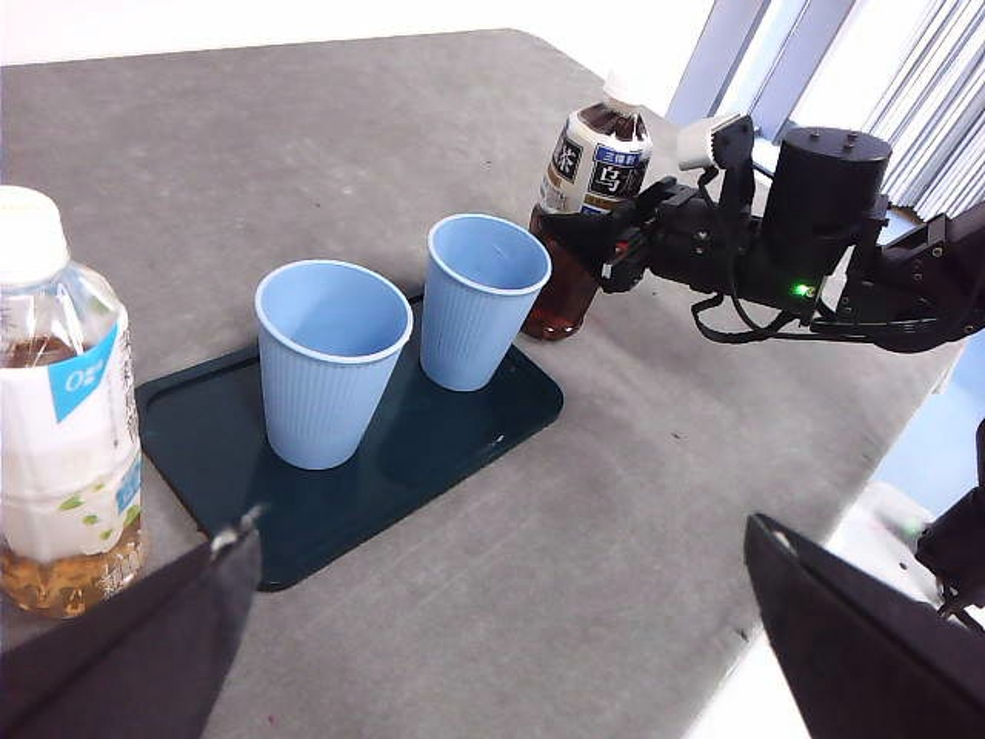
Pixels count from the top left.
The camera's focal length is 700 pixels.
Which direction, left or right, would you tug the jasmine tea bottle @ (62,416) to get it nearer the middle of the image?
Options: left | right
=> right
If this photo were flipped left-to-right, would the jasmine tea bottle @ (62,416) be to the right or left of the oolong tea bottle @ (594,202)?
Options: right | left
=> right
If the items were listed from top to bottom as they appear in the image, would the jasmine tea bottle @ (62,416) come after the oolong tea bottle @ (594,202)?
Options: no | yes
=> yes
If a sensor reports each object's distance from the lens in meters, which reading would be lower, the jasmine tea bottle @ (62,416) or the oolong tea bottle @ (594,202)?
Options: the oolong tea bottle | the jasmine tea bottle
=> the jasmine tea bottle
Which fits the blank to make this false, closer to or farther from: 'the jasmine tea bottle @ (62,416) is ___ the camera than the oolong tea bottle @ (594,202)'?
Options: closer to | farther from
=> farther from
